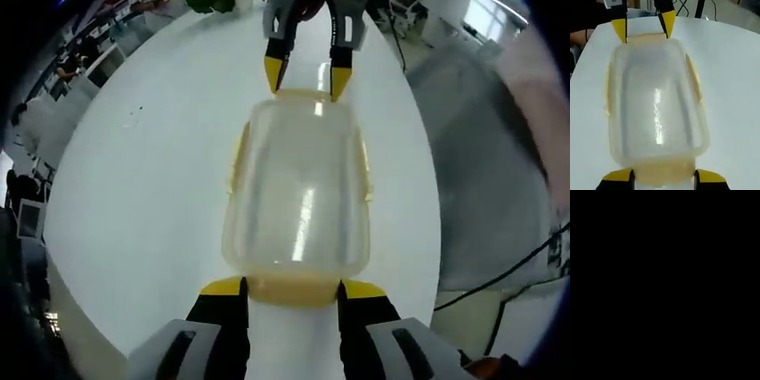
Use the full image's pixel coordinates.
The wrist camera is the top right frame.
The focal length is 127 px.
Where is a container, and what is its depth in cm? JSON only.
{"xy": [656, 108], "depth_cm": 19.0}
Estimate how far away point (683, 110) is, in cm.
20.4
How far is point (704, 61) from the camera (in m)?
0.264
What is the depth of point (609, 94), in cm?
19.9
